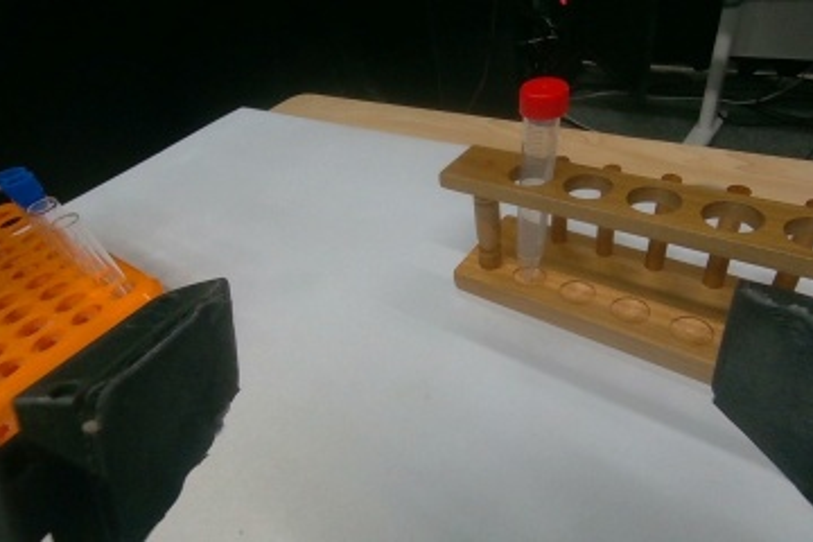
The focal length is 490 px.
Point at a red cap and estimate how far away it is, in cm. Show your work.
Location: (545, 91)
Edge pixels: (520, 98), (567, 98)
Size in the image = 567 - 520 = 47 px
Actual size ≈ 2.0 cm
Distance = focal length · actual size / size in the image = 490 · 2.0 / 47 = 20.9 cm
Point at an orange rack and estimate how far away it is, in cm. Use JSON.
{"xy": [30, 310], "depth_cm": 29.6}
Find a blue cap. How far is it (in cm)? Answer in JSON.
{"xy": [16, 181], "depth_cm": 27.0}
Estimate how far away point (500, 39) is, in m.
1.50
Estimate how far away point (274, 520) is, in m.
0.22
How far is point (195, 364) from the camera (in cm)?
6.9
